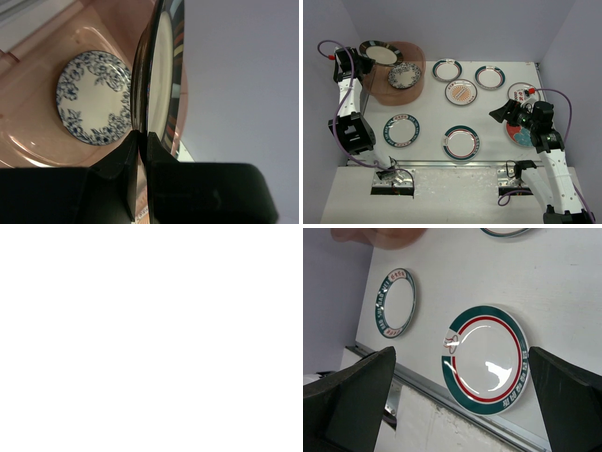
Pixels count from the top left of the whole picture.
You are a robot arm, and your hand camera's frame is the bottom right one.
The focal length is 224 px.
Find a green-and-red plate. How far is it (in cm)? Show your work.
Pixel: (485, 358)
Endpoints: (485, 305), (485, 415)
Size in the image = 415 − 305 = 110 px
Physical size ≈ 19.3 cm
Depth = focal length × physical size ÷ size in the image = 224 × 19.3 ÷ 110 = 39.3 cm
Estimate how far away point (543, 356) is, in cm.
12.3
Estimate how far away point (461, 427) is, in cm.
43.1
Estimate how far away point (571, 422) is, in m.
0.091
